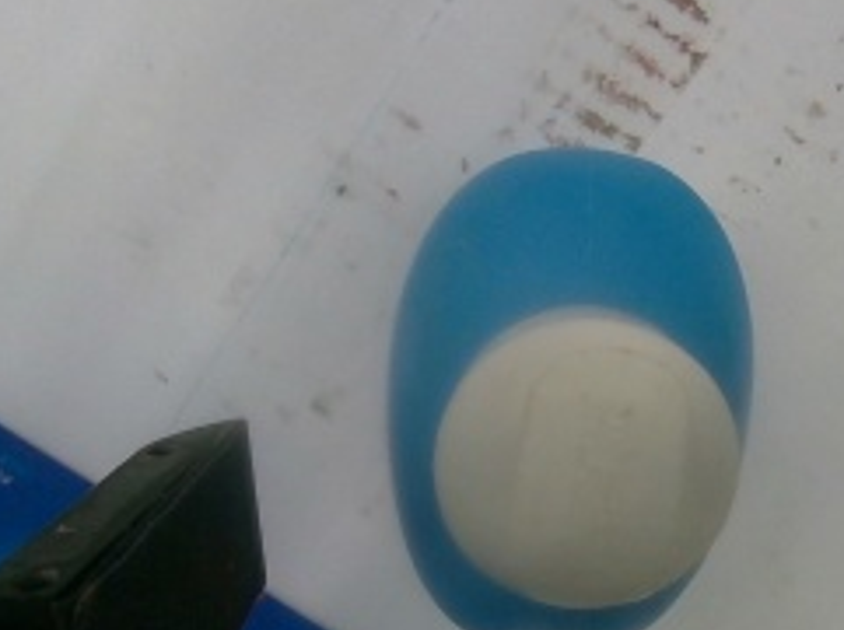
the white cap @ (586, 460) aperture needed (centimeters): 3.2
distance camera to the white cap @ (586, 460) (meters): 0.073
